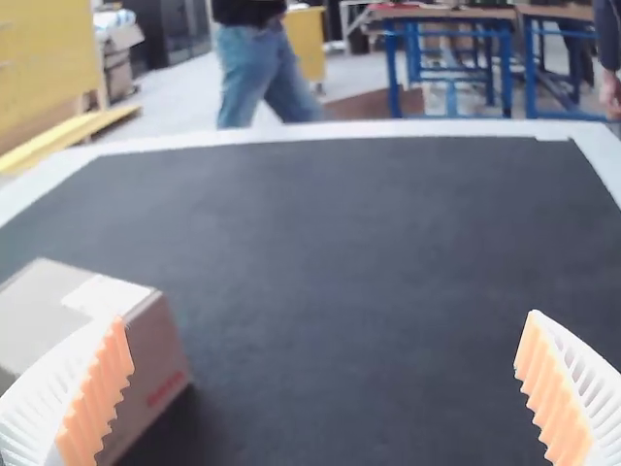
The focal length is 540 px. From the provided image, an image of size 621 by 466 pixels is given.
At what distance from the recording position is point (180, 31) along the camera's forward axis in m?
7.688

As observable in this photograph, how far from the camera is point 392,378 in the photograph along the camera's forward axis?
1.302ft

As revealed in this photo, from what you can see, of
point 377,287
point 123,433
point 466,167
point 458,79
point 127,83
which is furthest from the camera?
point 127,83

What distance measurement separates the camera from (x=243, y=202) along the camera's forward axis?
0.757 meters

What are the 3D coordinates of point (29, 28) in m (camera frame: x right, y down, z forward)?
(-2.760, -2.073, 3.968)

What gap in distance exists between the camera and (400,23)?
3.008 m

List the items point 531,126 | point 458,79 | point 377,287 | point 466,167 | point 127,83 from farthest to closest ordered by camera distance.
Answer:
point 127,83, point 458,79, point 531,126, point 466,167, point 377,287

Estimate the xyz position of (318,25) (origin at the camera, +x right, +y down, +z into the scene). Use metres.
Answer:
(0.010, -2.277, 5.147)

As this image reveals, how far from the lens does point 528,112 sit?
3.127 m

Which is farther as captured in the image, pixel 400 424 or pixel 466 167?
pixel 466 167

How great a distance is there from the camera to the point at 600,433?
0.307 ft

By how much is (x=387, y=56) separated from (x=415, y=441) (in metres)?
3.022

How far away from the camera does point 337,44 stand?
320.01 inches

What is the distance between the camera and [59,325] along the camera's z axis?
34.4 cm

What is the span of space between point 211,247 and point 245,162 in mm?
323

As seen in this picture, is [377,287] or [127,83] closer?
[377,287]

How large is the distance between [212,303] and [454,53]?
599.4 centimetres

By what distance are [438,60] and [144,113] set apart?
140.51 inches

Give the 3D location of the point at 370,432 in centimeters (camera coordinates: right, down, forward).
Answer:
(3.6, 13.0, 34.9)

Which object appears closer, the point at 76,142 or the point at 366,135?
the point at 366,135

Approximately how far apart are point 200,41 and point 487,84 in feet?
17.818

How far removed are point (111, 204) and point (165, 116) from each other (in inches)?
183.08

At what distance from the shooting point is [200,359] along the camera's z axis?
0.444m
